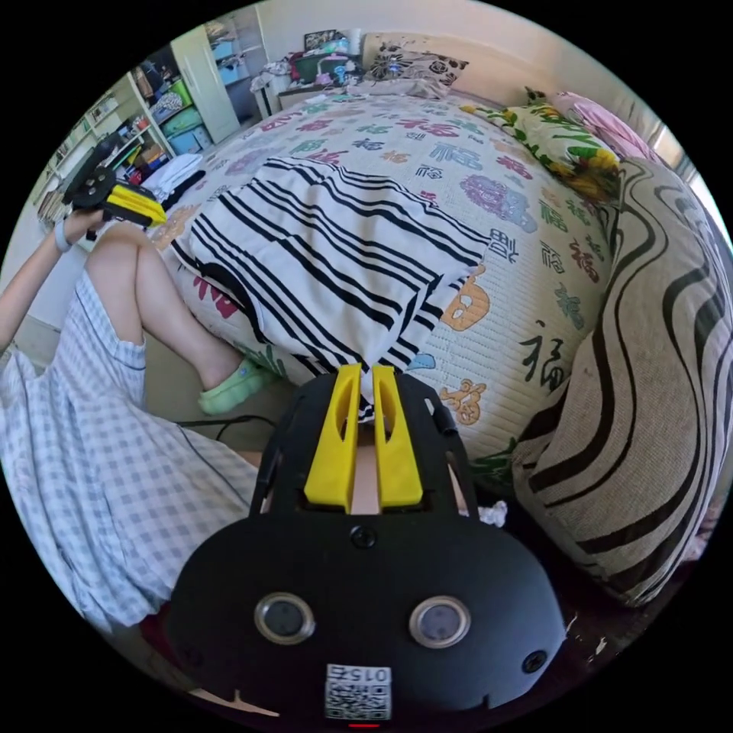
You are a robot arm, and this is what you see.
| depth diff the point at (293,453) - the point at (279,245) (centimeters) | -25.0 |
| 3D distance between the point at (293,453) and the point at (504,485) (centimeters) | 39.8 |
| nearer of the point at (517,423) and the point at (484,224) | point at (517,423) |
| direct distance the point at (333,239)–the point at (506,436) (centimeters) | 42.3 |
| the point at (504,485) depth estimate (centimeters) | 30.6 |
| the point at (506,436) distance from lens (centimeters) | 27.3 |
